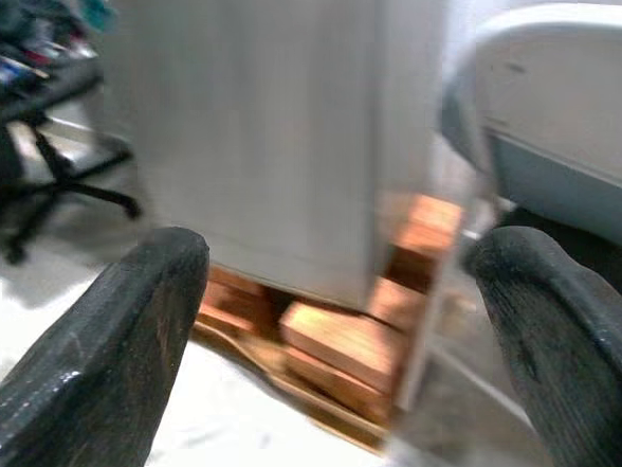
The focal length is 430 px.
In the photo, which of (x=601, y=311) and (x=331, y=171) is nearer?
(x=601, y=311)

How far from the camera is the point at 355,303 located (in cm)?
75.7

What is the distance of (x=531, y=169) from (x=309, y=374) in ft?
1.796

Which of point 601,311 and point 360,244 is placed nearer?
point 601,311

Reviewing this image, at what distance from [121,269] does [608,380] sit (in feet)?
0.255

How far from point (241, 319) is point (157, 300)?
0.915m

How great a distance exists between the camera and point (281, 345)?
95.7cm

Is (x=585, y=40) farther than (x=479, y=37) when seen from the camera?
No

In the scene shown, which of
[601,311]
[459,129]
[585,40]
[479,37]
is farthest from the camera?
[459,129]

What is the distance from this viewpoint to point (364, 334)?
0.760 m

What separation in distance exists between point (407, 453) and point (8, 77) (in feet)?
3.940

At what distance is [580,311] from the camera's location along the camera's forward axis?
0.223 ft

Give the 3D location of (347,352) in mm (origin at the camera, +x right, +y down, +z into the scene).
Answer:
(62, 202, 738)

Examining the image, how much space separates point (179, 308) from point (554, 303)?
0.068 m

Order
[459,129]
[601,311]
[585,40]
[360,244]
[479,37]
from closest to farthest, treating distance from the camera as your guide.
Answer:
[601,311]
[585,40]
[479,37]
[459,129]
[360,244]

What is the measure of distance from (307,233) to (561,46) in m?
0.454

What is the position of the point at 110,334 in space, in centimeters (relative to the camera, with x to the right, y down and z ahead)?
(-2.9, 1.4, 6.2)

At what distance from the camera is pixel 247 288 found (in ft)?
3.275

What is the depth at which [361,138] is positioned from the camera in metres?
0.536

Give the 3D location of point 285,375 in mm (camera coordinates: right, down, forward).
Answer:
(-52, 284, 868)

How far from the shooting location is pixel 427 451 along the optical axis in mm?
790

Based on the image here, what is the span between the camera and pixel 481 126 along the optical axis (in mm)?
460

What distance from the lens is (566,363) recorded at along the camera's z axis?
0.071m
